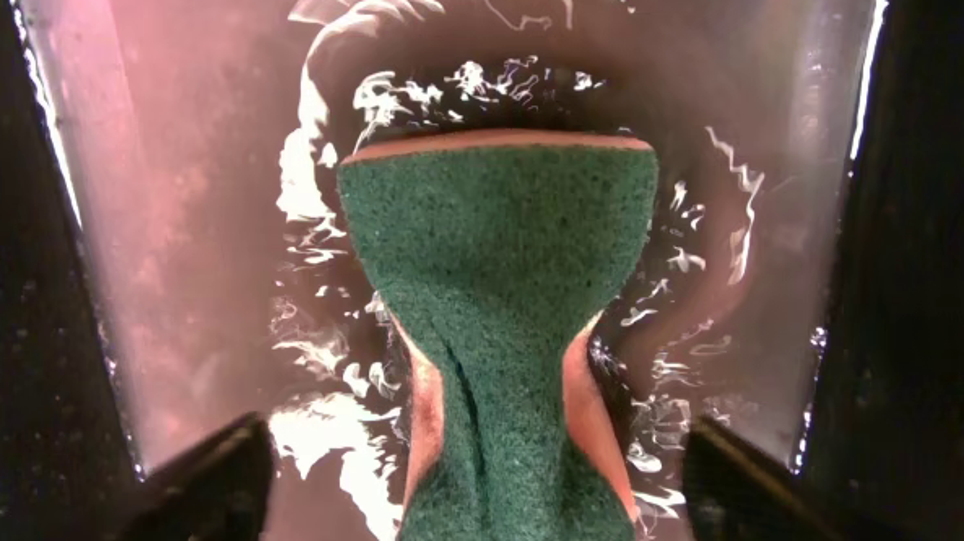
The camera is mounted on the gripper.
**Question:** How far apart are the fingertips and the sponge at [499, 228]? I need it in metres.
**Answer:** 0.039 m

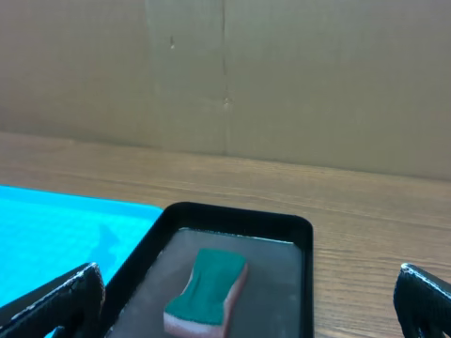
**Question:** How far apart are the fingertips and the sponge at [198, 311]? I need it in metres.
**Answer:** 0.194 m

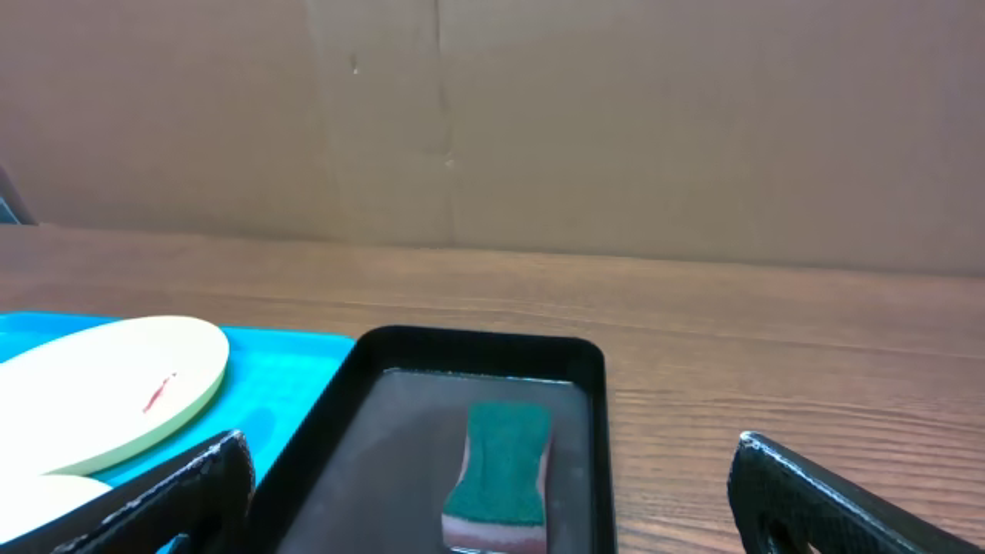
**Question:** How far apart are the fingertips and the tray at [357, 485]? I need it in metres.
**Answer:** 0.248 m

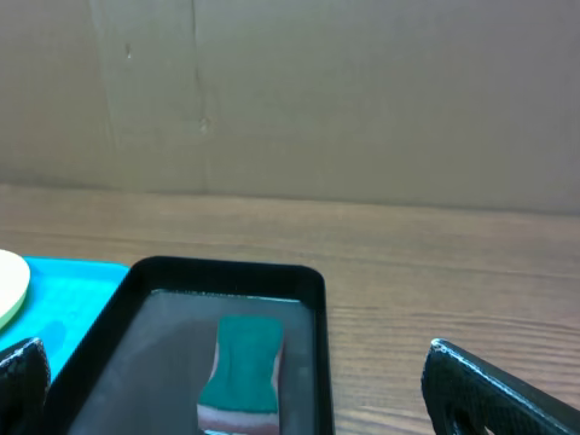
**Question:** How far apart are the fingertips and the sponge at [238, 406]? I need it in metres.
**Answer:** 0.185 m

